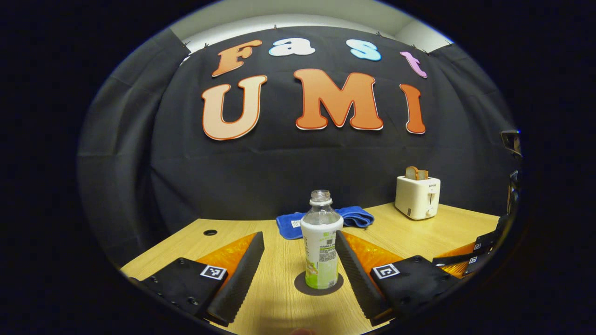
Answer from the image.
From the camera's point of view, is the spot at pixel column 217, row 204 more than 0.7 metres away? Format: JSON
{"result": false}
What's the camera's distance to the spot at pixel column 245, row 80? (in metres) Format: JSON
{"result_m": 0.46}
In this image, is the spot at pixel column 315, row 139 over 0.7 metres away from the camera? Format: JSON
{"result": false}
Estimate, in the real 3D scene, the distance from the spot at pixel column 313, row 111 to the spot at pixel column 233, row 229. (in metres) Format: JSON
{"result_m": 0.55}
